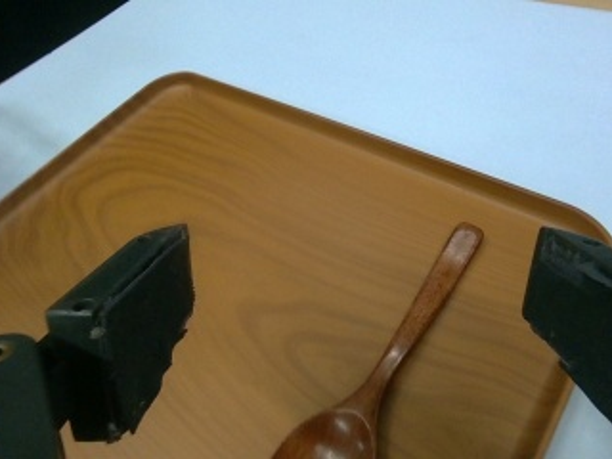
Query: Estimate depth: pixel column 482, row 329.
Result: approx. 7.9 in
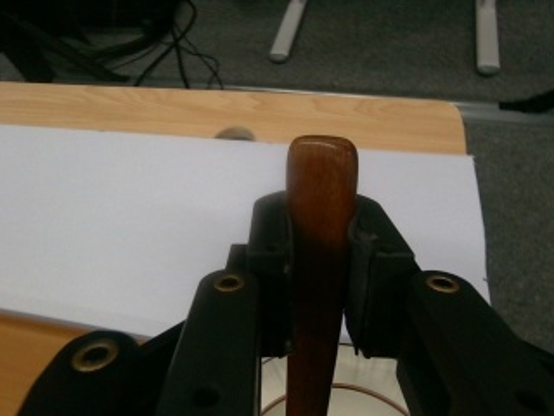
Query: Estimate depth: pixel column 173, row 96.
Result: approx. 19.3 in
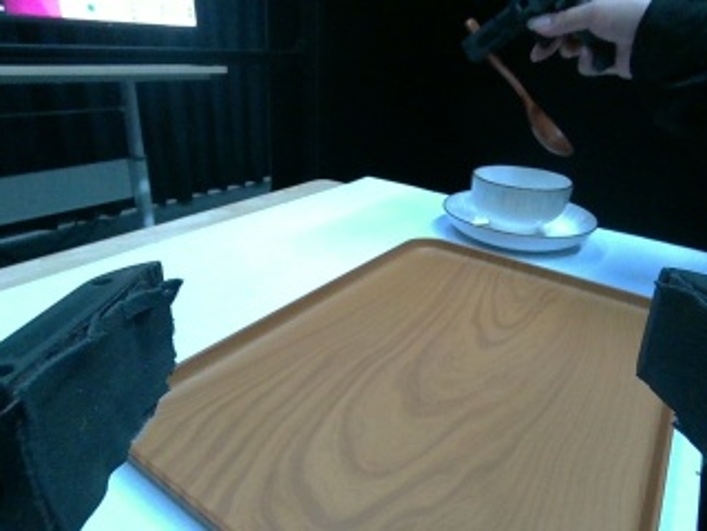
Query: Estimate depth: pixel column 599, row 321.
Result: approx. 15.7 in
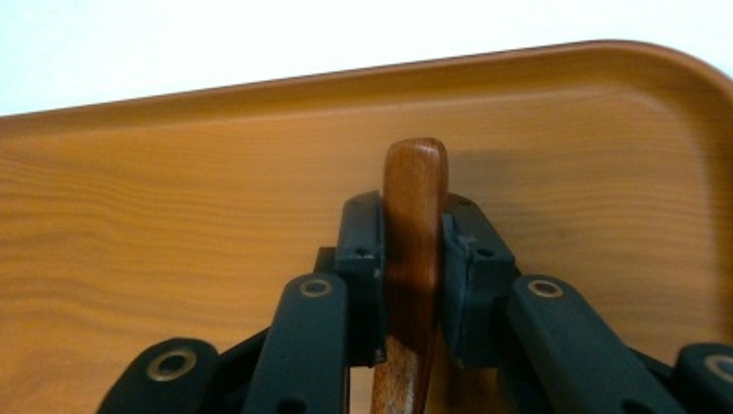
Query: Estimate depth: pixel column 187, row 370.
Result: approx. 2.2 in
